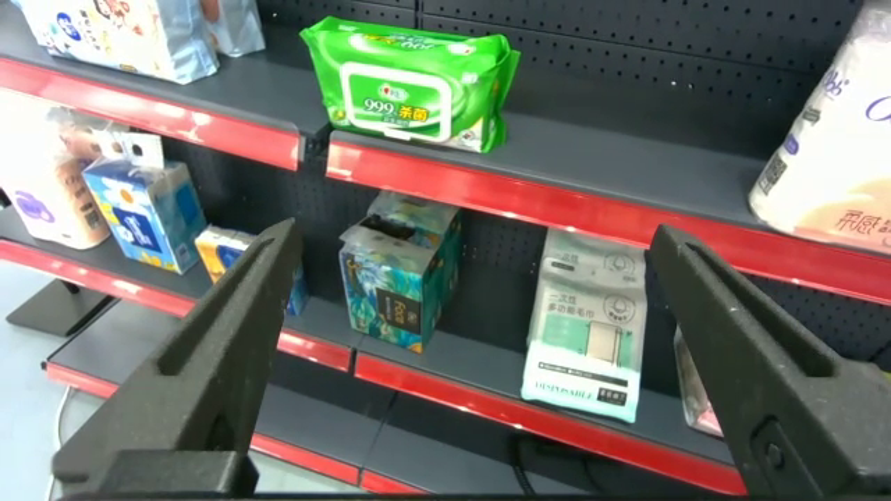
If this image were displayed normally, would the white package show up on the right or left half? right
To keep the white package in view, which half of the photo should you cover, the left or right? left
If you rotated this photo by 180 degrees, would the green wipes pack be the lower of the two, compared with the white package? yes
